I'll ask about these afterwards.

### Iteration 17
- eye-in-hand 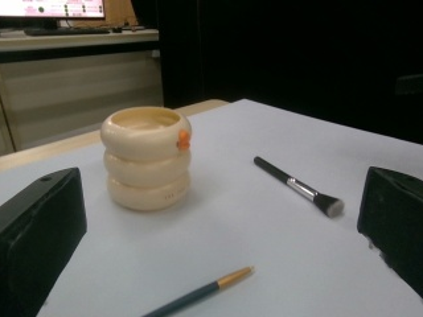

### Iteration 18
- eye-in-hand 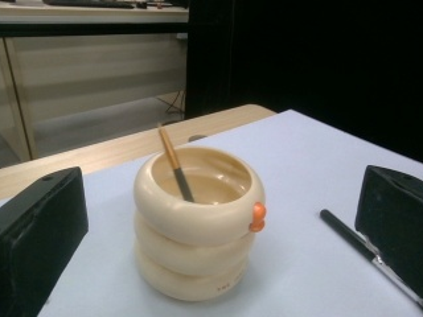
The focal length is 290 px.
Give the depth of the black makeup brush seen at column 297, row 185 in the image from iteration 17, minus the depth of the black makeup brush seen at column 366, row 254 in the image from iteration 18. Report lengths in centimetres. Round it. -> 8 cm
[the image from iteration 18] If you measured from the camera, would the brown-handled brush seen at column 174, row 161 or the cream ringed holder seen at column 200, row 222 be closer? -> the cream ringed holder
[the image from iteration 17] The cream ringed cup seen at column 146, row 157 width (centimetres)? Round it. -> 10 cm
